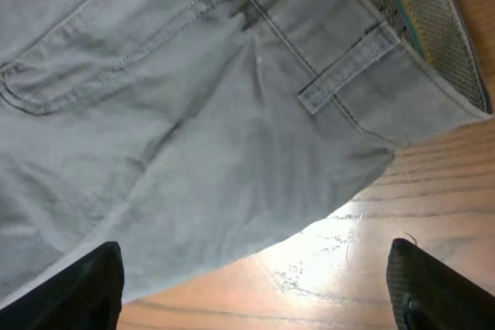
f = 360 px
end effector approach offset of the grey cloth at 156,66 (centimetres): 13.3
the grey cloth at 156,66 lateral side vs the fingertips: left
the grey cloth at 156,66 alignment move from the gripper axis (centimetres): left: 5.6, up: 2.2
